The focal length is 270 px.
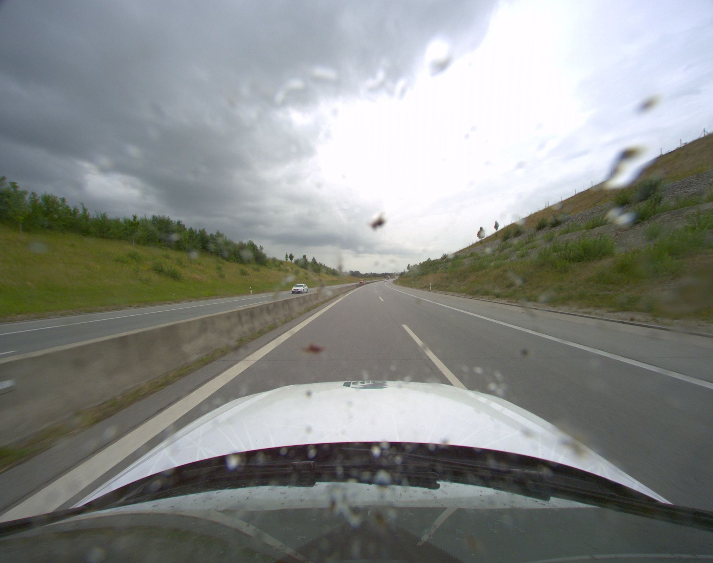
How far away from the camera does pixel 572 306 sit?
12791mm

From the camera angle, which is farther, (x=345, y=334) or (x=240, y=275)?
(x=240, y=275)

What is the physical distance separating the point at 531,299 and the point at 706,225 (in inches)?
371

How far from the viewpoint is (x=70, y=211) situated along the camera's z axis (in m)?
31.0

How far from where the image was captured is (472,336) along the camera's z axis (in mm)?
7385

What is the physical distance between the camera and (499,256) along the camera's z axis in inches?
1481

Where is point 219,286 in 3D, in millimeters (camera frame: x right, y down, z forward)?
(-19645, 959, 36978)

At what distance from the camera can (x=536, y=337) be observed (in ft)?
23.3

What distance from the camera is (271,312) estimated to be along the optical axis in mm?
9924

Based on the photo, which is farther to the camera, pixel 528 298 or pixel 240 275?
pixel 240 275

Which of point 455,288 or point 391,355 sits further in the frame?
point 455,288

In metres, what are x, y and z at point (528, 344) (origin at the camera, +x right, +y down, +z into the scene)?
(3.88, 1.49, 6.19)

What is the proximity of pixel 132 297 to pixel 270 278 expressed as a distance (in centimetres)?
3911

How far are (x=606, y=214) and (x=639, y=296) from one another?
23617 millimetres

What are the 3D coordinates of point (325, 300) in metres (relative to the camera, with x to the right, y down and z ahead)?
(-2.79, 1.56, 20.38)

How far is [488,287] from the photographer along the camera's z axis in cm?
2541

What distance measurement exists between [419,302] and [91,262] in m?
30.5

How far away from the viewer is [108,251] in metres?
29.6

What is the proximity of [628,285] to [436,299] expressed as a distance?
11586 millimetres

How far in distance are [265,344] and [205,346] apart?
51.6 inches

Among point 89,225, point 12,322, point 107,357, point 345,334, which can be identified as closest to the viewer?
point 107,357

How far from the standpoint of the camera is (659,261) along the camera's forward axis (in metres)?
12.3

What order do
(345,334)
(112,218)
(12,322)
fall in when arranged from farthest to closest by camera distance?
(112,218) > (345,334) > (12,322)
